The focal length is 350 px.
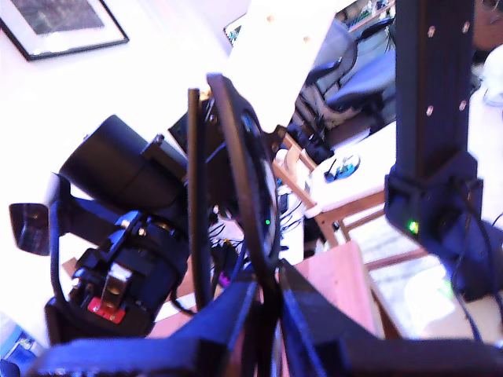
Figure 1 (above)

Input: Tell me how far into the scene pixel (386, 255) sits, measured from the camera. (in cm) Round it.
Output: Estimated at 157 centimetres.
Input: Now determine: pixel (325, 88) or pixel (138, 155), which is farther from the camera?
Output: Pixel (325, 88) is further away.
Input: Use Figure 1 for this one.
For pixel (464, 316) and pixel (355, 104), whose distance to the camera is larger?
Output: I'd go with pixel (355, 104).
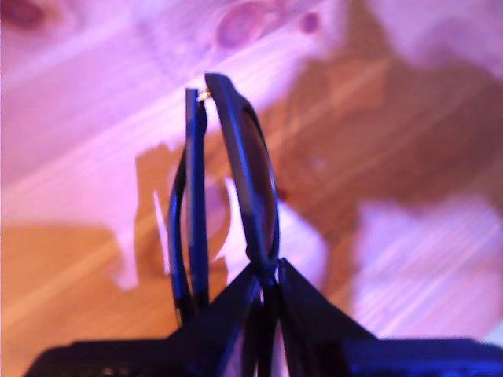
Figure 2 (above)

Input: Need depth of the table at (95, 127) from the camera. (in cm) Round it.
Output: The camera is 14 centimetres from the table at (95, 127).
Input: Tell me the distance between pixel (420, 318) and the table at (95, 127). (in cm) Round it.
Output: I get 19 centimetres.
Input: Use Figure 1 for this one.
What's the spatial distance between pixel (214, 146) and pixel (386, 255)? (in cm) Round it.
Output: Around 147 centimetres.
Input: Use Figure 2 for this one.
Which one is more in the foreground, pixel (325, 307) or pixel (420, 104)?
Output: Pretty sure it's pixel (325, 307).
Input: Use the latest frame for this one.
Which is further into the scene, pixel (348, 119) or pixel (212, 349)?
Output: Pixel (348, 119), it's more distant.
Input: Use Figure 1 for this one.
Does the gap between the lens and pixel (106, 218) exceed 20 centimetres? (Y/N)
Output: Y
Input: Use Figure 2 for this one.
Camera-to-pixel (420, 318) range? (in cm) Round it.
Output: It's about 19 centimetres away.
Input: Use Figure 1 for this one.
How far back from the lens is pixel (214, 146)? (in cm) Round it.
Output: Around 26 centimetres.
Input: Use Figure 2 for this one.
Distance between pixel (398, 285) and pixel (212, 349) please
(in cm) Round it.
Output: It comes to 15 centimetres.
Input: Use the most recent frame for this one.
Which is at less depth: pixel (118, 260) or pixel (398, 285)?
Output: Pixel (118, 260) sits closer.
